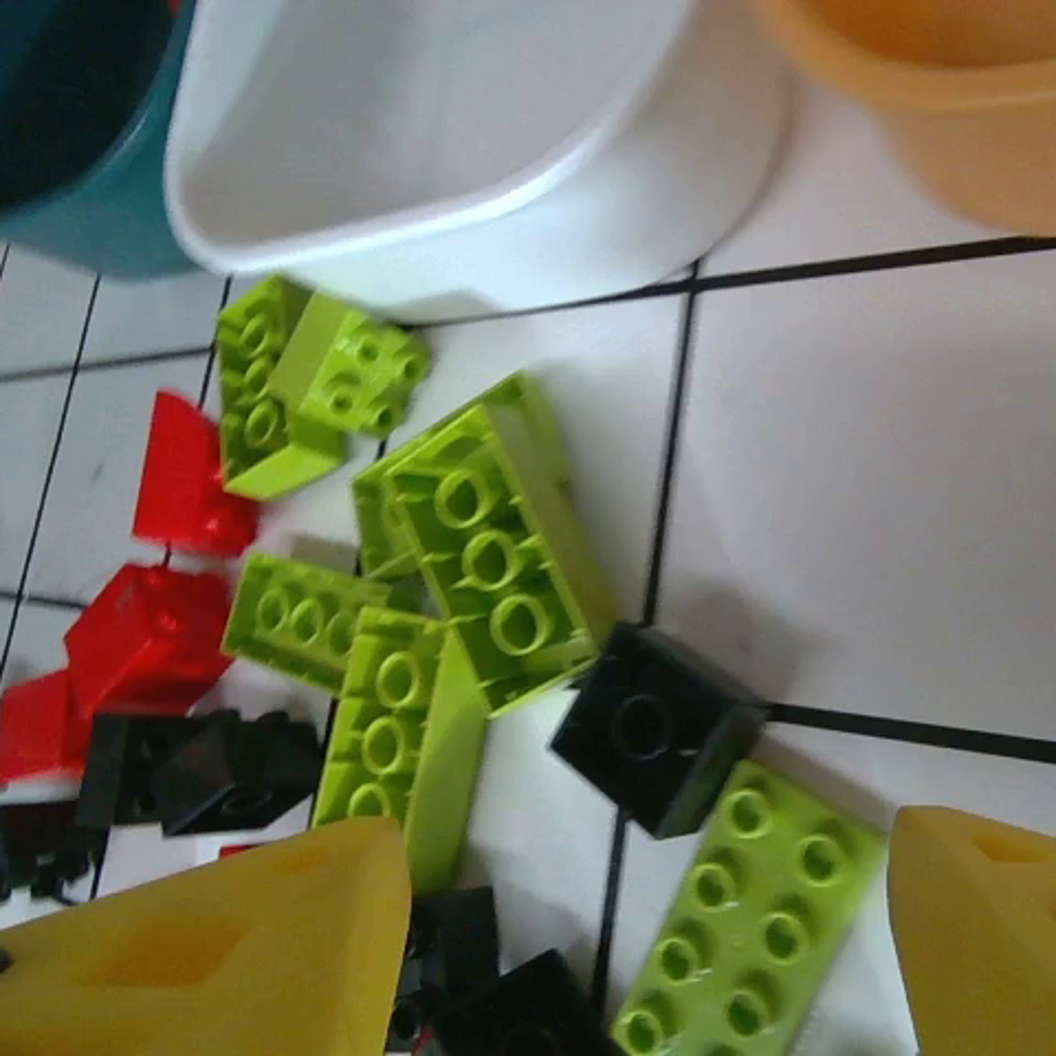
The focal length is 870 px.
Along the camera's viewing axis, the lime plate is 0.17 metres out.
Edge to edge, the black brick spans 0.04 metres.
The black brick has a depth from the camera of 0.17 metres.
